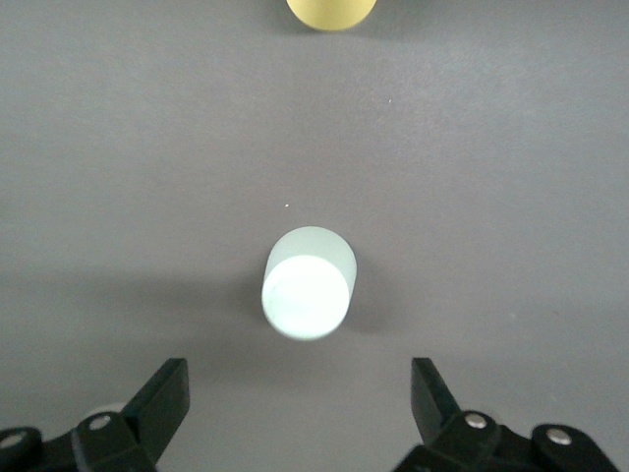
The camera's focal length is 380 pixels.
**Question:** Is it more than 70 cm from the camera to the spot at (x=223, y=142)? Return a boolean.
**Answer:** False

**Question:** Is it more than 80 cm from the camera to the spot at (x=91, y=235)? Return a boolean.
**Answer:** False

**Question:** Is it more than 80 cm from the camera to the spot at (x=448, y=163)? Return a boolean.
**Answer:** False

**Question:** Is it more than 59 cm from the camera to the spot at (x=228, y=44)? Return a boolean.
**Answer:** False

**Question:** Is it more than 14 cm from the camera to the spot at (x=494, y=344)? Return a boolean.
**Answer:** True

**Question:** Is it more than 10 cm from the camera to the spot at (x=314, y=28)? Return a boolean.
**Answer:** True

